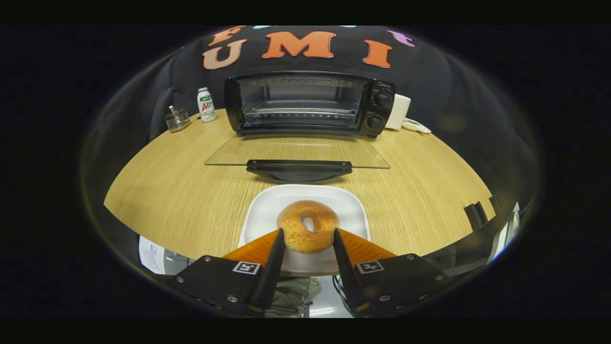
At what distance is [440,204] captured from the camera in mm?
208

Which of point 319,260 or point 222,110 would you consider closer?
point 319,260

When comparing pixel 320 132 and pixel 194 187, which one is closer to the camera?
pixel 194 187

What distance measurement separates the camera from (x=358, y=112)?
0.31m

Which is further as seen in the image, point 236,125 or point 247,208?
point 236,125

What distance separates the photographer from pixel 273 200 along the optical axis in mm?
204

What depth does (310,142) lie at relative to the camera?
13.77 inches

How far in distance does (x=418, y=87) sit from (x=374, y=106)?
0.75 m

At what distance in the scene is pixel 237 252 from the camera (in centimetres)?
9.3

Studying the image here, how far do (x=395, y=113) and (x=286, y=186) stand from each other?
16.93 inches

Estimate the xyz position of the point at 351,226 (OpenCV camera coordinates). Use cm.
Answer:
(5.1, 6.7, 17.8)

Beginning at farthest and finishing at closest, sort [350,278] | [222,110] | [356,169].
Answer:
[222,110] → [356,169] → [350,278]

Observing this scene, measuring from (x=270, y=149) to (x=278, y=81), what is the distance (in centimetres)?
17.8

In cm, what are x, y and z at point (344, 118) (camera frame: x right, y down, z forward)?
(8.1, -15.9, 33.1)

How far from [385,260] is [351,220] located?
0.370 ft

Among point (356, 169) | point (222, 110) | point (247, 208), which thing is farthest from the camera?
point (222, 110)

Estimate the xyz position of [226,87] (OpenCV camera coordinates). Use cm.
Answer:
(-17.7, -22.4, 24.2)

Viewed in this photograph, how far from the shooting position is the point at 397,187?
0.24 metres

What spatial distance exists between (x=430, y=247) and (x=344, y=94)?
0.44 meters

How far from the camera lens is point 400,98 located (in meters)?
0.35

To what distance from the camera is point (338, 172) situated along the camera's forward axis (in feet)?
0.69

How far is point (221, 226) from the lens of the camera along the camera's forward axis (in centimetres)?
16.2

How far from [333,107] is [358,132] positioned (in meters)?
0.10
